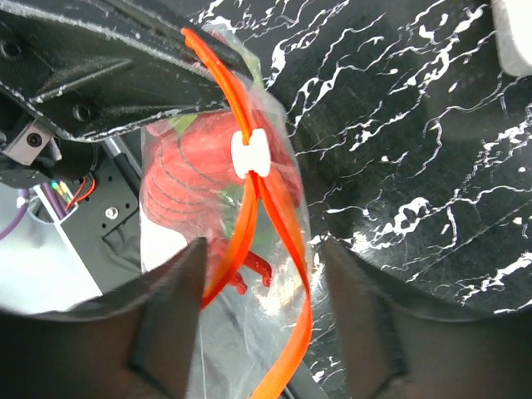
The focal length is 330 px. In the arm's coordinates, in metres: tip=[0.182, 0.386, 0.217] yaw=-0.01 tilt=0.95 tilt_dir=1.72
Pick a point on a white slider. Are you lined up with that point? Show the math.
White slider: at (252, 157)
Going straight down, the gripper lands at: (265, 245)
Offset right in the image ≈ 0.007 m, after correcting for the viewing angle (in raw pixels, the point is left of the landing spot)
Offset up in the image ≈ 0.031 m
Image right, in the arm's axes = (cos(yaw), sin(yaw)) = (cos(-0.01), sin(-0.01)) = (1.000, -0.010)
Image up, in the arm's axes = (-sin(yaw), cos(yaw)) = (0.010, 1.000)
Move = offset right · image right + offset up · image up = 0.007 · (1.000, -0.010) + 0.031 · (0.010, 1.000) = (0.007, 0.031) m
Goal = tip + move = (0.182, 0.386) + (0.007, 0.031) = (0.189, 0.417) m
Length of the move = √(0.007² + 0.031²) = 0.032 m
Lined up (within 0.02 m)? 0.032 ≥ 0.02, so no
